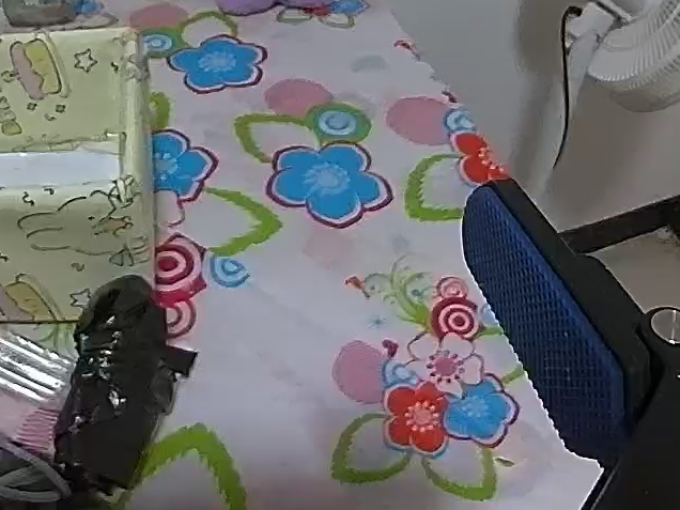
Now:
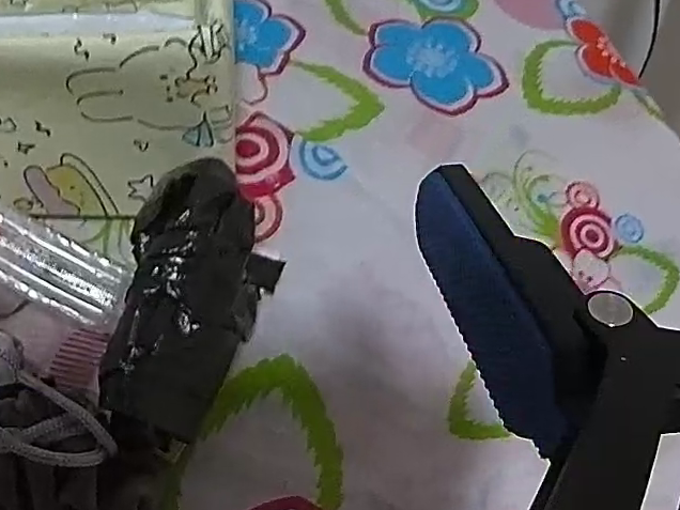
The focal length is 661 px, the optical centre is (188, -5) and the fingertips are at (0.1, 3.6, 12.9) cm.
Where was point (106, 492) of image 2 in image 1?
out of view
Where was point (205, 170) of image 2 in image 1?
[127, 285]
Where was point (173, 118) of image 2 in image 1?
[101, 246]
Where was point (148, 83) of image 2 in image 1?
[79, 222]
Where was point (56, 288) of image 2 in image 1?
[18, 376]
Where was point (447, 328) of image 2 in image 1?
[335, 397]
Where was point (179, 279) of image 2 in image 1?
[109, 366]
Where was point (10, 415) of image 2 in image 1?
out of view
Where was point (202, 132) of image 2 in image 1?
[124, 256]
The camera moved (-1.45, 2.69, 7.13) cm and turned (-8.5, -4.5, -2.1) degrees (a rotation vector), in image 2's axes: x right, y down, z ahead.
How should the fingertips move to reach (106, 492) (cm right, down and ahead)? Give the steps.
Match in image 1: out of view, so can't triangulate
Depth by eye ≈ 14.6 cm
Right of the camera ≈ -2.3 cm
Down from the camera ≈ 14.0 cm
From the fingertips = (right, down, depth) - fingertips = (-2.3, 14.0, 14.6) - (0.1, 3.6, 12.9) = (-2.4, 10.4, 1.7) cm
If I closed now, would that point be between the fingertips? no
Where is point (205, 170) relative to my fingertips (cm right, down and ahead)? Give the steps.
Match in image 1: (127, 285)
Lens distortion: too large to triangulate
Depth by eye ≈ 21.6 cm
Right of the camera ≈ 0.6 cm
Down from the camera ≈ 5.9 cm
From the fingertips = (right, down, depth) - fingertips = (0.6, 5.9, 21.6) - (0.1, 3.6, 12.9) = (0.5, 2.3, 8.7) cm
If I closed now, would that point be between the fingertips? no
